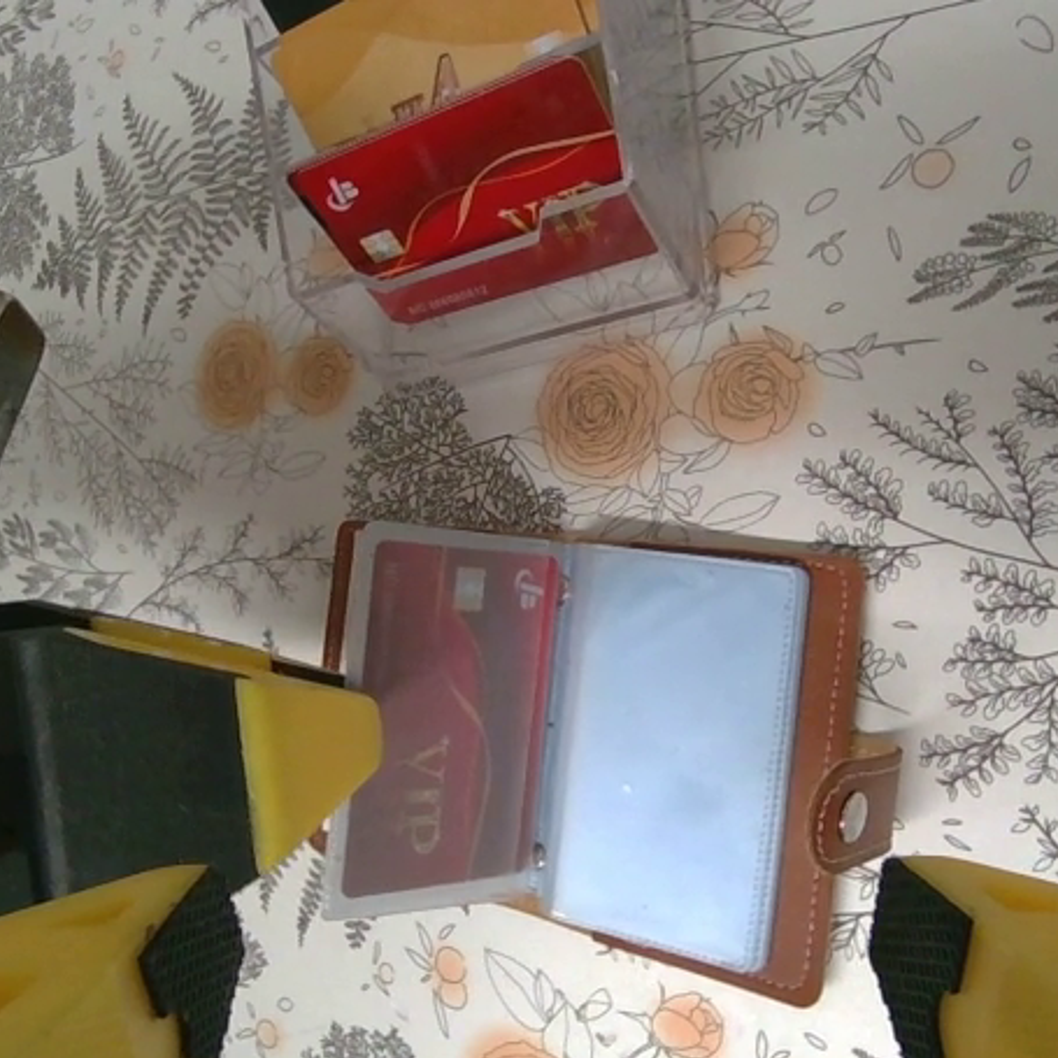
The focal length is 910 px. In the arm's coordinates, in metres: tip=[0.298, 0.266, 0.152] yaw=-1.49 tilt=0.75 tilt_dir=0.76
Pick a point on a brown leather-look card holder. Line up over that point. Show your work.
Brown leather-look card holder: pixel (842, 780)
Spot straight below the gripper: (805, 789)
Gap right in the image ≈ 0.007 m
Gap up in the image ≈ 0.001 m
Image right, in the arm's axes = (cos(yaw), sin(yaw)) = (cos(-1.49), sin(-1.49)) = (0.081, -0.997)
Image up, in the arm's axes = (-sin(yaw), cos(yaw)) = (0.997, 0.081)
Move = gap right × image right + gap up × image up = 0.007 × (0.081, -0.997) + 0.001 × (0.997, 0.081) = (0.002, -0.007) m
Target = tip + move = (0.298, 0.266) + (0.002, -0.007) = (0.300, 0.259) m
Distance to move = √(0.002² + (-0.007)²) = 0.007 m
Already lined up (within 0.02 m)? 0.007 < 0.02, so yes
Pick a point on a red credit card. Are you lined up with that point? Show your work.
Red credit card: pixel (459, 633)
Spot straight below the gripper: (805, 789)
Gap right in the image ≈ -0.082 m
Gap up in the image ≈ 0.033 m
Image right, in the arm's axes = (cos(yaw), sin(yaw)) = (cos(-1.49), sin(-1.49)) = (0.081, -0.997)
Image up, in the arm's axes = (-sin(yaw), cos(yaw)) = (0.997, 0.081)
Move = gap right × image right + gap up × image up = -0.082 × (0.081, -0.997) + 0.033 × (0.997, 0.081) = (0.026, 0.084) m
Target = tip + move = (0.298, 0.266) + (0.026, 0.084) = (0.324, 0.350) m
Distance to move = √(0.026² + 0.084²) = 0.088 m
Lined up (within 0.02 m)? 0.088 ≥ 0.02, so no
